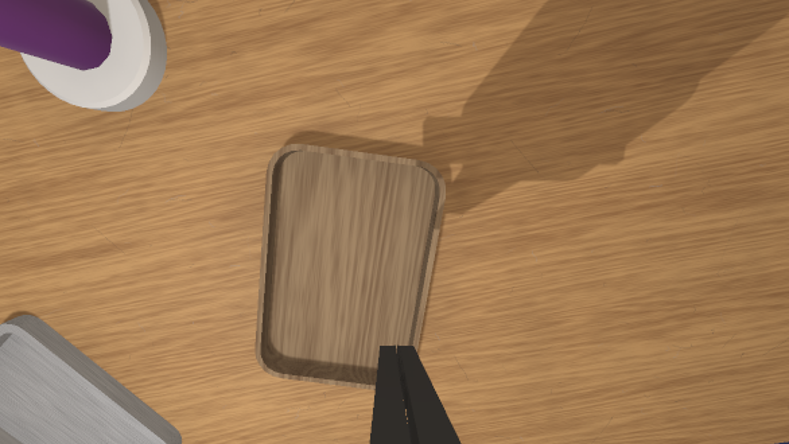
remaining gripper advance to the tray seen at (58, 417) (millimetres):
126
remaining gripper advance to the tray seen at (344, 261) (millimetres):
117
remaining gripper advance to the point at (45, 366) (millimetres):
124
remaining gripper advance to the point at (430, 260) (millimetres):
98
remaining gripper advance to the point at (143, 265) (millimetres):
123
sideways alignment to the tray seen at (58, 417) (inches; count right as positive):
-11.5
